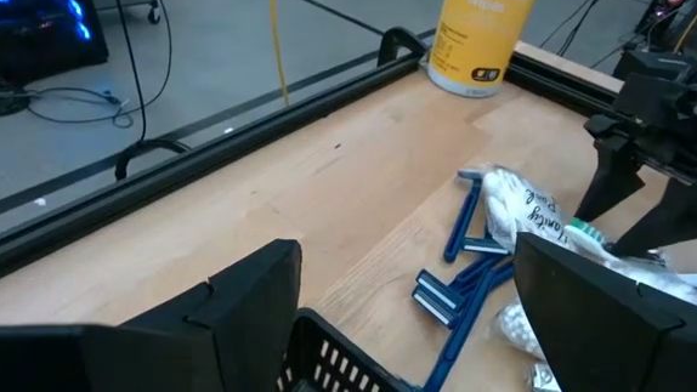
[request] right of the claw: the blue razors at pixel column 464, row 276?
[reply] Yes.
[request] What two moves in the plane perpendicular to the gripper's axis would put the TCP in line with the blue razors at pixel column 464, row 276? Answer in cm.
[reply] right: 6.2 / down: 11.8
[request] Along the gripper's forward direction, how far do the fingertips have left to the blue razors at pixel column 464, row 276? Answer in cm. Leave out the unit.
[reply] 16.1
